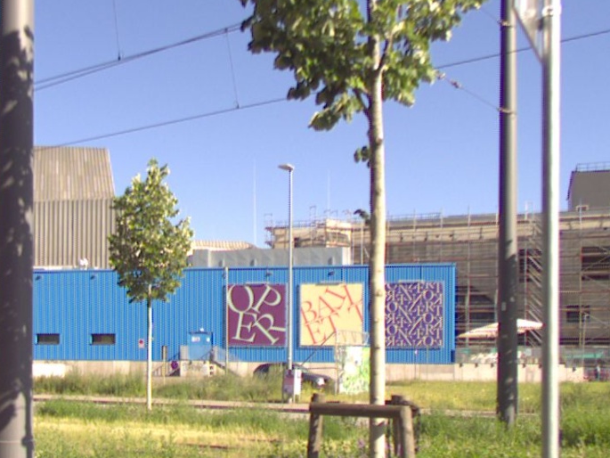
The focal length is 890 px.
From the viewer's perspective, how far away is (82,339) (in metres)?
64.3

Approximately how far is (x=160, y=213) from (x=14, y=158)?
1398cm

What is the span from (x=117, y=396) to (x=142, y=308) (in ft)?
88.8

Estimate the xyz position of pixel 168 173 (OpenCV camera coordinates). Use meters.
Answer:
(-3.34, -1.31, 21.68)

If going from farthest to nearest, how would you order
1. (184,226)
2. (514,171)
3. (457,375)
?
(457,375) → (184,226) → (514,171)

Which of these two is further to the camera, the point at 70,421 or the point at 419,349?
the point at 419,349

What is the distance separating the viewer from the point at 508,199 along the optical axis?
17.1 m

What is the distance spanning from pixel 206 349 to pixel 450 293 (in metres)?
17.2

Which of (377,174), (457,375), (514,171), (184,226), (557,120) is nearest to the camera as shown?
(557,120)

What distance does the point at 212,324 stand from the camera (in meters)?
63.9

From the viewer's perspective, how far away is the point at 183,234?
21211 millimetres

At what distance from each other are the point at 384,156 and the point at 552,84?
1.94 m

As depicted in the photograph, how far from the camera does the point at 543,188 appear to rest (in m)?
3.67

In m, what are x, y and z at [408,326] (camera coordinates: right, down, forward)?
(6.87, 6.59, 62.98)

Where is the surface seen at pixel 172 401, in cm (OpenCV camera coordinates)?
(-332, 421, 2200)

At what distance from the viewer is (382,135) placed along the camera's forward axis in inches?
225

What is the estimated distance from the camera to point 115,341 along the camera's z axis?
6406cm

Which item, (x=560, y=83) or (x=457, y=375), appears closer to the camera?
(x=560, y=83)

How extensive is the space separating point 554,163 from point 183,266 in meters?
18.1

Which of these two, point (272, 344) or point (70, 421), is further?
point (272, 344)

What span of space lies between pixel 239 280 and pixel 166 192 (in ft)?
142

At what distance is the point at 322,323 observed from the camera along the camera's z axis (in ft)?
208

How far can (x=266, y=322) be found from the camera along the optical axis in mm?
63575
